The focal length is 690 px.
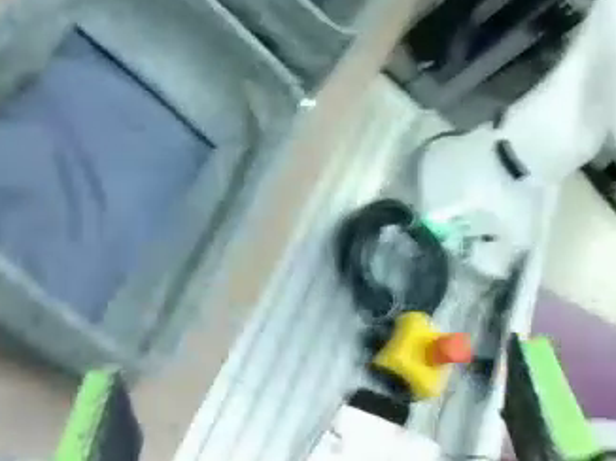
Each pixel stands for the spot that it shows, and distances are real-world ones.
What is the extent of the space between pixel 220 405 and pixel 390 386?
0.217 metres

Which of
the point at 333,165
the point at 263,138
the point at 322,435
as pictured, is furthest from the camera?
the point at 333,165

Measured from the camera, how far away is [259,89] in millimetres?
561

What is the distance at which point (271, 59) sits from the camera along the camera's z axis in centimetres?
53.7

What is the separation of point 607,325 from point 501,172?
307mm

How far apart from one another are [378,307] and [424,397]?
4.73 inches

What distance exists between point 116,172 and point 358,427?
37.0cm

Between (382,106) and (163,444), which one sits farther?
(382,106)

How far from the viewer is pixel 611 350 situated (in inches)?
35.89

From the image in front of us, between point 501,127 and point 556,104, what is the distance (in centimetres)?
8.0

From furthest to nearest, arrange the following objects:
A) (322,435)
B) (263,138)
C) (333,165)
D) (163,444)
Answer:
1. (333,165)
2. (322,435)
3. (263,138)
4. (163,444)

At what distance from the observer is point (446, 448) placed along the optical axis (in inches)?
31.10

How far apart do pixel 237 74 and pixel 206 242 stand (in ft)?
0.511

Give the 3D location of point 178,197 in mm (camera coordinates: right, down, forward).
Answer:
(-103, -26, 537)

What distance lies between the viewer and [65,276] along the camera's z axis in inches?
17.96

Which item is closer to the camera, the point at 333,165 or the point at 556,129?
the point at 556,129

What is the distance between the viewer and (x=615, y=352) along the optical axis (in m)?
0.912

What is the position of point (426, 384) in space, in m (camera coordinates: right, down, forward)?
(0.131, 0.172, 0.743)

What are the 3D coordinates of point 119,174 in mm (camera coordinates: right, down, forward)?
(-145, -42, 514)

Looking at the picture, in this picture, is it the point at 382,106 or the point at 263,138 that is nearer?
the point at 263,138

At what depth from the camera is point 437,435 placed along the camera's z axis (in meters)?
0.791

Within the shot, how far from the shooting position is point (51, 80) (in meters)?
0.506

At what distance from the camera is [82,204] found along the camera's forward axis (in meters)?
0.486
